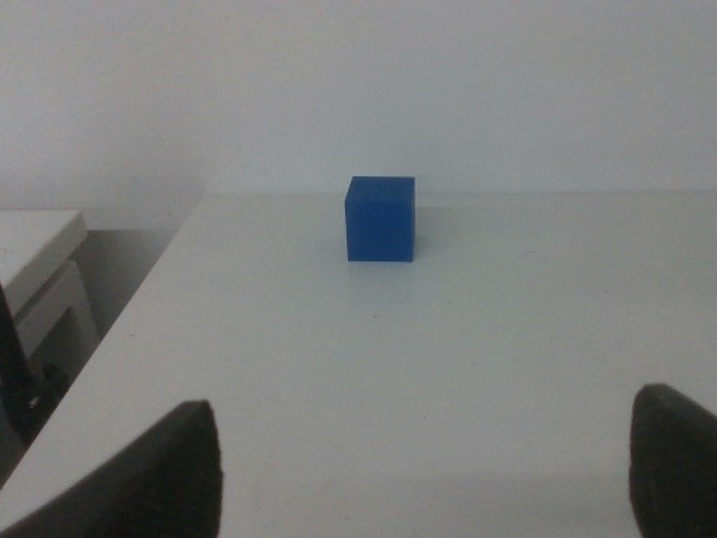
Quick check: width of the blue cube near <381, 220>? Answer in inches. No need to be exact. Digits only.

2

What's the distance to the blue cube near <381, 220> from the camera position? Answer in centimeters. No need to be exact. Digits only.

51

